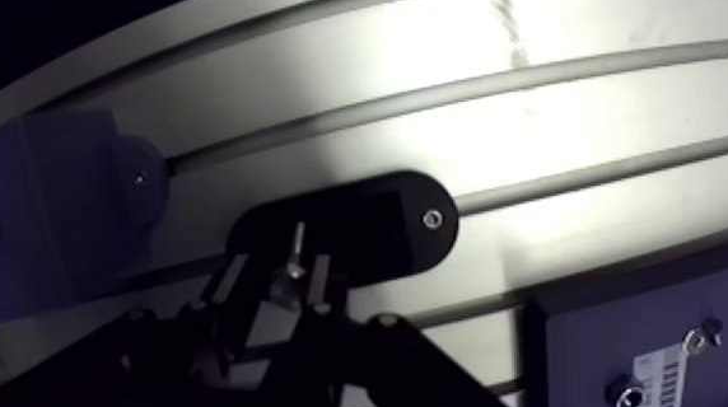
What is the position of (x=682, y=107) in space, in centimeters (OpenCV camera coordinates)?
(15.5, -4.9, 19.8)

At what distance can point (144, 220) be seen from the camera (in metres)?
0.215

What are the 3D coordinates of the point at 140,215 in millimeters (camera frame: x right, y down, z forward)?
(-106, 5, 214)

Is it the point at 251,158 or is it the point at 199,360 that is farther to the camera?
the point at 251,158

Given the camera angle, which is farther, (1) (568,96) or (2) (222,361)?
(1) (568,96)

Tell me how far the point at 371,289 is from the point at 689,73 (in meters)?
0.190

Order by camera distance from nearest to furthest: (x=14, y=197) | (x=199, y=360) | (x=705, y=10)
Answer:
(x=199, y=360)
(x=14, y=197)
(x=705, y=10)

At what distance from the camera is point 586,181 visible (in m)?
0.213

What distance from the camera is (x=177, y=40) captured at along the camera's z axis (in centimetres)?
20.4

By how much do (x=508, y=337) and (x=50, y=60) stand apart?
0.275 meters

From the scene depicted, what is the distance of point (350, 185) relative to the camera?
21.1cm

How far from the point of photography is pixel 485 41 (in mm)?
199

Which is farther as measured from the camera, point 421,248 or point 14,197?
point 421,248

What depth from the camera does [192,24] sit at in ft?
0.664

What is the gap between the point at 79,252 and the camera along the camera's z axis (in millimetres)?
167

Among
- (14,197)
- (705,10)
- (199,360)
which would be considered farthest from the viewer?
(705,10)

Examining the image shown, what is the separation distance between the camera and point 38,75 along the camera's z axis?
0.210 m

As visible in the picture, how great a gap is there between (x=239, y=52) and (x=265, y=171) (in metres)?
0.055

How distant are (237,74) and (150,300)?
0.402 ft

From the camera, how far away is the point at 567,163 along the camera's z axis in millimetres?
207

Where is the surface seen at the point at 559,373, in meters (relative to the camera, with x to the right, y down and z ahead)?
(0.087, 0.075, 0.195)

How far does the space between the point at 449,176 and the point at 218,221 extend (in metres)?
0.108

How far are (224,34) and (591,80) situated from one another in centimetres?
16.7
